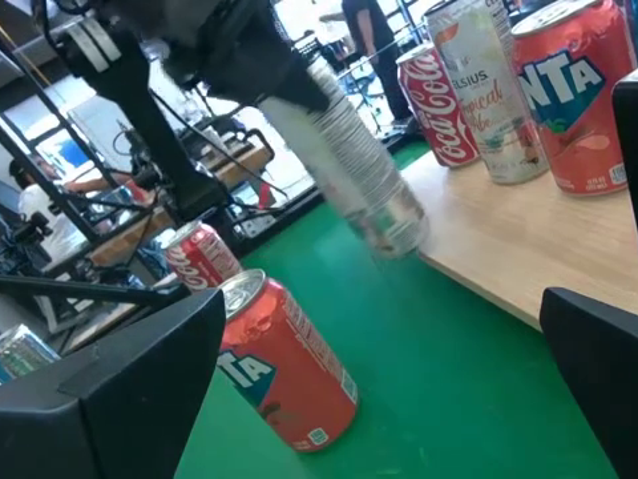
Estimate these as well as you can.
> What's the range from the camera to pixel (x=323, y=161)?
0.297m
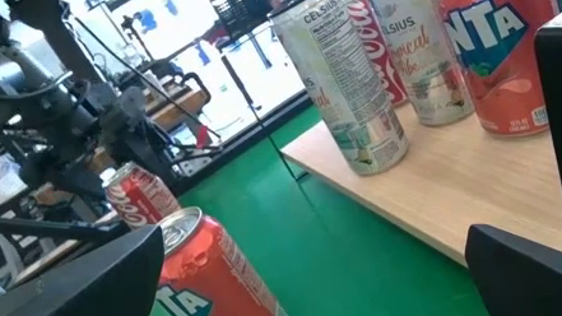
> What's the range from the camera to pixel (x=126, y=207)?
0.469m
